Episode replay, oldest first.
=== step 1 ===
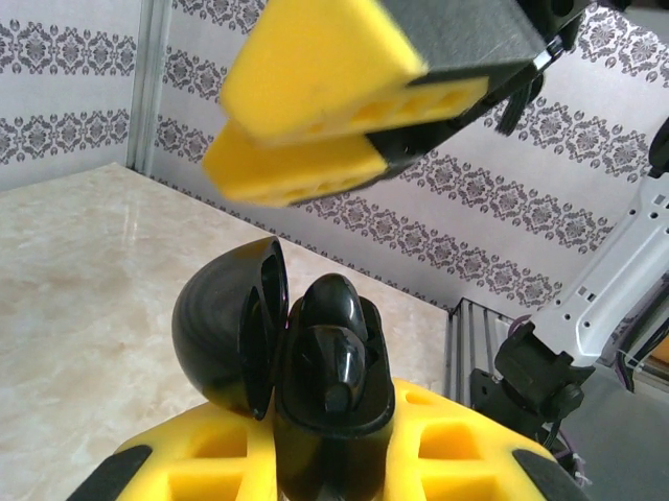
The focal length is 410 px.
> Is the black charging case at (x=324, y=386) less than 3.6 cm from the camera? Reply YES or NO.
NO
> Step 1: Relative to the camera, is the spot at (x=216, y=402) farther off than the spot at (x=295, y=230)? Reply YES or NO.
NO
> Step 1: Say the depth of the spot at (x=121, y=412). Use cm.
37.6
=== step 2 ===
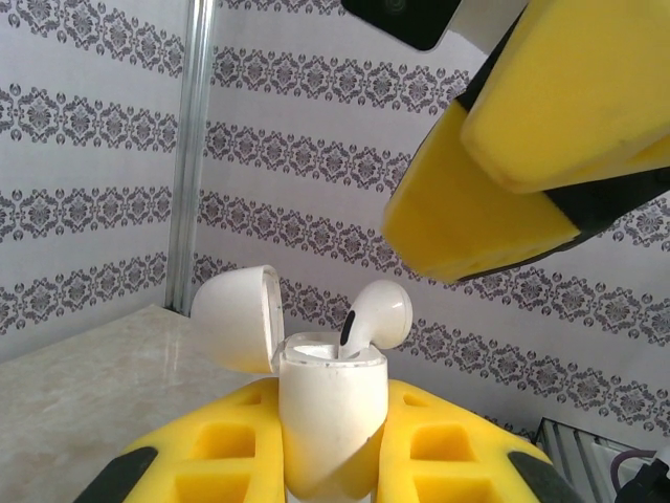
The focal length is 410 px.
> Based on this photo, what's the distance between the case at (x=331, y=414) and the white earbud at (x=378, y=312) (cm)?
2.7
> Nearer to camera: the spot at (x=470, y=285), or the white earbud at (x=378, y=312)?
white earbud at (x=378, y=312)
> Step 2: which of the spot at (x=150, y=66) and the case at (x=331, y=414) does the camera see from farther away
spot at (x=150, y=66)
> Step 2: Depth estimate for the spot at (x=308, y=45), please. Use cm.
69.9
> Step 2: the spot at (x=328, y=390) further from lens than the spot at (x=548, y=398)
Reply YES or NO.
NO
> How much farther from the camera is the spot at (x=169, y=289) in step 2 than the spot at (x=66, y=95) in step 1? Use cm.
20.0
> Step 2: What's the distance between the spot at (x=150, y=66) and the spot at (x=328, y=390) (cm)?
77.5
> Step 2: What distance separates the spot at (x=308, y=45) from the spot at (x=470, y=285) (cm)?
48.6
